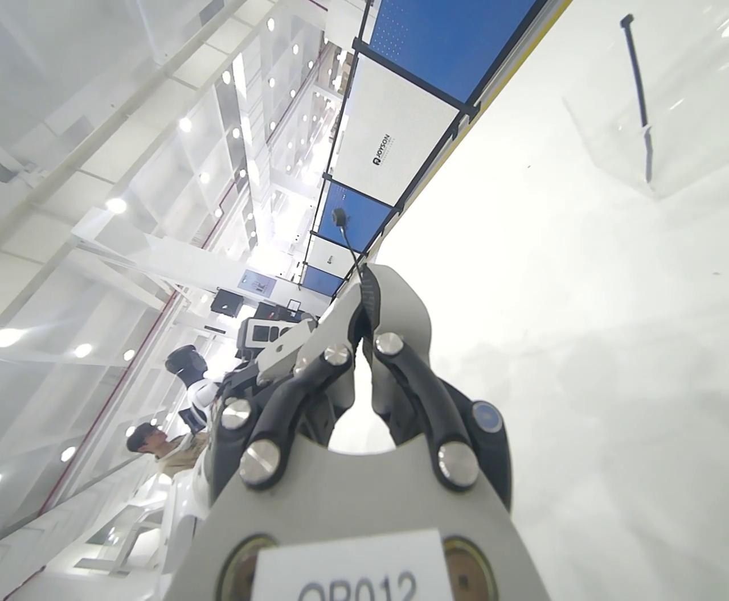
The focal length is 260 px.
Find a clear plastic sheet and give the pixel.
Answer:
(672, 160)

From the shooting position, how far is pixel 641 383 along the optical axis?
0.401ft

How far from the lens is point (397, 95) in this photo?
1729 millimetres

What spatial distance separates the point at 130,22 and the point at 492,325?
5.27 meters

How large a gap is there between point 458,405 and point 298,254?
5.93 meters

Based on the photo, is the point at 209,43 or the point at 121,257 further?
the point at 209,43

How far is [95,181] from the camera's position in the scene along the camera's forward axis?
2.92 meters

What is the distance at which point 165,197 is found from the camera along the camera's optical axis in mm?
3903

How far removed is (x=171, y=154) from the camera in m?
3.77

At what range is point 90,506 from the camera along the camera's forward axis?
3823mm

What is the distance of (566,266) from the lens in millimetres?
182

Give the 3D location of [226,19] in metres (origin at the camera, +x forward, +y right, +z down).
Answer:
(3.838, -2.333, -4.021)

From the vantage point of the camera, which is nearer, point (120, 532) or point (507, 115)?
point (507, 115)

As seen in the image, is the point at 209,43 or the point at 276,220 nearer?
the point at 209,43

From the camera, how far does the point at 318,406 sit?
0.266 ft

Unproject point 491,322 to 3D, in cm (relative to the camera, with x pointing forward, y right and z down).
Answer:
(23.4, 10.3, 3.6)

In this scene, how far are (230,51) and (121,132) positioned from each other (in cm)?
194.8

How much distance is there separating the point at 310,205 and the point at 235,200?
4.928ft
